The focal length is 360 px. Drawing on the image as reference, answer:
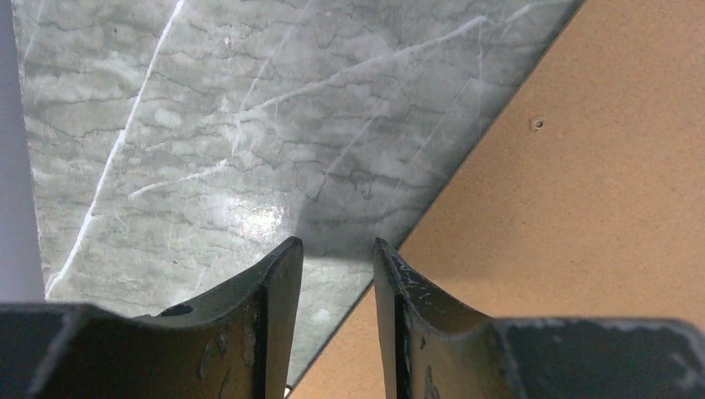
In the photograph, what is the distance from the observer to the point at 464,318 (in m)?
0.069

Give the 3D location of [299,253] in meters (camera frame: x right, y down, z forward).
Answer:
(-0.020, 0.020, 0.136)

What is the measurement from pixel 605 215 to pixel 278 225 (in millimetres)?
135

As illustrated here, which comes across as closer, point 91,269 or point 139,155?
point 139,155

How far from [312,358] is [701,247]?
17.8 centimetres

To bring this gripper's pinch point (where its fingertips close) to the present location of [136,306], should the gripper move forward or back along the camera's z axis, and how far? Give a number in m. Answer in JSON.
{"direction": "forward", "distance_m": 0.021}

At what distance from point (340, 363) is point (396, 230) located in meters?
0.078

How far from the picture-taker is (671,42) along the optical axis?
118mm

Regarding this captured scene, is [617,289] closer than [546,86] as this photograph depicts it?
No

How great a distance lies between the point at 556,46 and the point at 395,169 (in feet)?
0.225

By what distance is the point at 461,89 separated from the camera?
127 mm

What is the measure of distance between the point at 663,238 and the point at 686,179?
2.5 centimetres

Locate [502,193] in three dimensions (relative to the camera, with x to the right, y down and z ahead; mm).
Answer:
(60, -3, 142)

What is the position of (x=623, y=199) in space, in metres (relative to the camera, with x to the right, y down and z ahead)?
(0.109, -0.001, 0.142)

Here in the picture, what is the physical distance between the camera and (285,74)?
12.8cm

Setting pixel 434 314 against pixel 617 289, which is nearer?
pixel 434 314

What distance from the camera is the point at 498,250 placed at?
15.2 centimetres

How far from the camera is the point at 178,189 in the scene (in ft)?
0.482

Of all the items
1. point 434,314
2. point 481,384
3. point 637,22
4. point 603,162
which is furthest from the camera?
point 603,162

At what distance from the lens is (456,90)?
5.01 inches

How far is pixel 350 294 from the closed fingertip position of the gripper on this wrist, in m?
0.028

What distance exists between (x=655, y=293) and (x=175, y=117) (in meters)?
0.215

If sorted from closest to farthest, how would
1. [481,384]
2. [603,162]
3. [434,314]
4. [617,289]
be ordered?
1. [481,384]
2. [434,314]
3. [603,162]
4. [617,289]

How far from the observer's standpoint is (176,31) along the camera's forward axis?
0.407ft

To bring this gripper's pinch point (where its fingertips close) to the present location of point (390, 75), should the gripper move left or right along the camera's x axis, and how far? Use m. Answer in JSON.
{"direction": "right", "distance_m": 0.020}

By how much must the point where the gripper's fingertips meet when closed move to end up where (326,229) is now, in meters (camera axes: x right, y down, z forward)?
(-0.004, -0.006, 0.001)

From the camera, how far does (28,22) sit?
12.5cm
